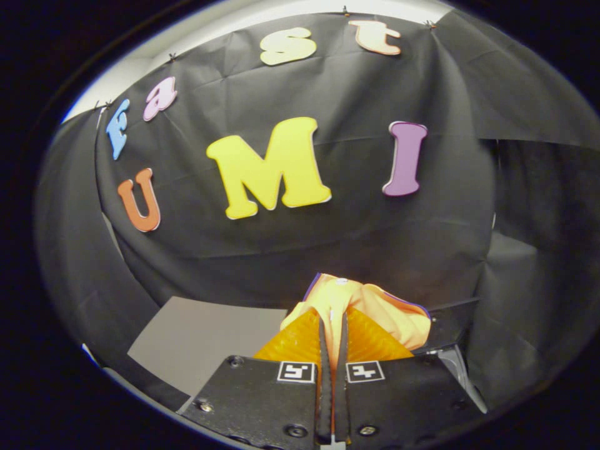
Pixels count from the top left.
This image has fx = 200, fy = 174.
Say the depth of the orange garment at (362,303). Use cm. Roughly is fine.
Approx. 14 cm.

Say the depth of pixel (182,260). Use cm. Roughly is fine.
Approx. 81 cm.

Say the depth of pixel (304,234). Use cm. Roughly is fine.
Approx. 69 cm.

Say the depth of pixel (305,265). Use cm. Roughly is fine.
Approx. 75 cm.

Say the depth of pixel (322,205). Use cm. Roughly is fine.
Approx. 64 cm.

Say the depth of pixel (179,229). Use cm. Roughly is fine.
Approx. 74 cm.

